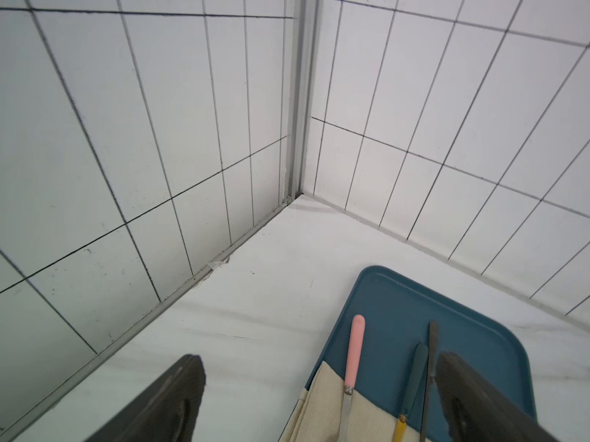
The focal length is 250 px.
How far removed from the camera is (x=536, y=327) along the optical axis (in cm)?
35.1

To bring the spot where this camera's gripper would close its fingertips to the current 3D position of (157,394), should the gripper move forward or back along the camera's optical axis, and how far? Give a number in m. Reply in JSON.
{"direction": "back", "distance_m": 0.026}

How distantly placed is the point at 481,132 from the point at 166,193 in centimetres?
45.1

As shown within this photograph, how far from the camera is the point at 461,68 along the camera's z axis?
1.065ft

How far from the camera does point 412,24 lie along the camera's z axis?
334 mm

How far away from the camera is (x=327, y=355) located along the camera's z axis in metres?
0.286

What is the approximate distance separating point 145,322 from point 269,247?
192 millimetres

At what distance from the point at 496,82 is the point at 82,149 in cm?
48.3

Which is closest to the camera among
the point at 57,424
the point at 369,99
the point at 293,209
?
the point at 57,424

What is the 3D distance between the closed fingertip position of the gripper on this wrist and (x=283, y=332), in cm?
23.1

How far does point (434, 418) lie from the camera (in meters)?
0.064

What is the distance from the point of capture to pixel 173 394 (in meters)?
0.075

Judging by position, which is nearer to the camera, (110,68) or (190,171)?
(110,68)

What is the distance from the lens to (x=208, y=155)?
1.249 feet

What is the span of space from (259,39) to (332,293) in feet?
1.176

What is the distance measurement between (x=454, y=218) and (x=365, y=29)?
0.319 meters

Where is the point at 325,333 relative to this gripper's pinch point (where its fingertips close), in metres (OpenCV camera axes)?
(0.034, 0.082, 0.217)

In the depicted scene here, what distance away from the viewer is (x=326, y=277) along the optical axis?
1.247 ft

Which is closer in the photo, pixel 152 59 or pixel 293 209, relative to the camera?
pixel 152 59

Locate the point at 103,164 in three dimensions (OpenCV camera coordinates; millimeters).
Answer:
(-199, -55, 271)

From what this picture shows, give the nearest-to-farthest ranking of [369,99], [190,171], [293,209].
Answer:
[190,171], [369,99], [293,209]

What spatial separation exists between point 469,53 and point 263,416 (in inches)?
18.54

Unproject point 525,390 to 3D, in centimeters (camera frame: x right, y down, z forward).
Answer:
(27.4, 19.0, 27.7)

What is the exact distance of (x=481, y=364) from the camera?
299mm

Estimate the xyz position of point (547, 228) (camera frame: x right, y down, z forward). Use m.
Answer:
(0.376, 0.010, 0.345)

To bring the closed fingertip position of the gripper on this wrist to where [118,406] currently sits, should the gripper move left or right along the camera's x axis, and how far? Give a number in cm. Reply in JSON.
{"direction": "left", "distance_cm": 17.7}

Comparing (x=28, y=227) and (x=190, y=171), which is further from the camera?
(x=190, y=171)
